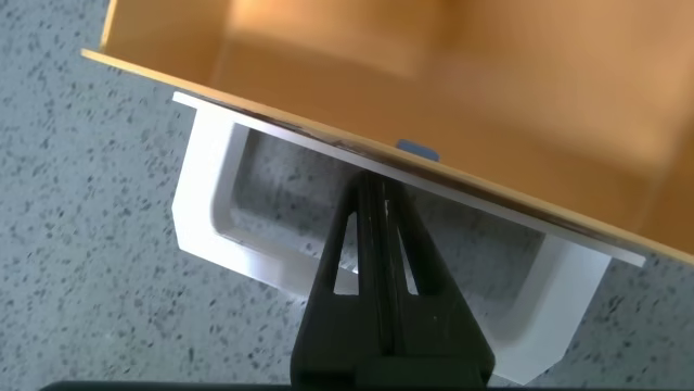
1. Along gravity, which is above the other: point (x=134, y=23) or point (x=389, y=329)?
It's point (x=389, y=329).
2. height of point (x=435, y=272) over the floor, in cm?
It's 7.3 cm up.
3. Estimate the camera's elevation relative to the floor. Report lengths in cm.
The camera is at 16.0 cm.
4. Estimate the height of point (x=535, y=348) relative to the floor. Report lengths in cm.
It's 3.7 cm up.
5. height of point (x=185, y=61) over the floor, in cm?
It's 2.6 cm up.
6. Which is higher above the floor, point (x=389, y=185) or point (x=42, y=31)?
It's point (x=389, y=185).
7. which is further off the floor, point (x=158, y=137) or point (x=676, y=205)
Point (x=676, y=205) is higher.
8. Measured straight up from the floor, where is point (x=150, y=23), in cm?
Its height is 4.4 cm.
